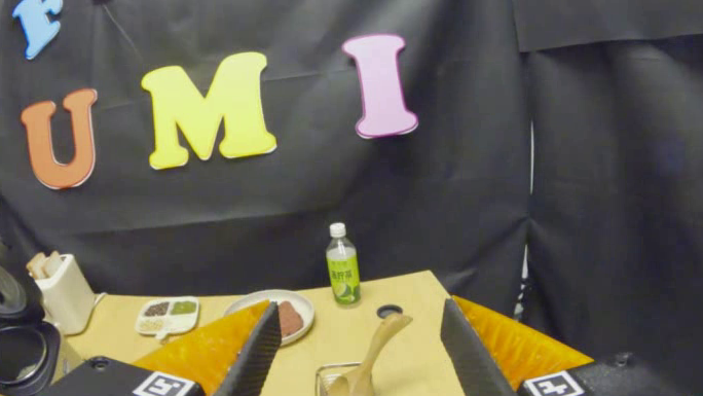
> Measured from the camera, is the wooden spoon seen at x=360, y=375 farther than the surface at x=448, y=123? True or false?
False
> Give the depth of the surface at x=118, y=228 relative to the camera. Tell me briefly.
Looks like 763 mm.
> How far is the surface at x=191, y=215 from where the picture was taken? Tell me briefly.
803 mm.
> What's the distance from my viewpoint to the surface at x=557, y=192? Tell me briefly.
Somewhere near 819 mm.
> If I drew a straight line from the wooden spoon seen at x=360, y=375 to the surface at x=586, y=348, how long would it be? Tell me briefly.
Close to 828 mm.
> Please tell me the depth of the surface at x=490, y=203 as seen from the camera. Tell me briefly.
Around 922 mm.
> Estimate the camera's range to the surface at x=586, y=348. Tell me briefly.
The depth is 705 mm.
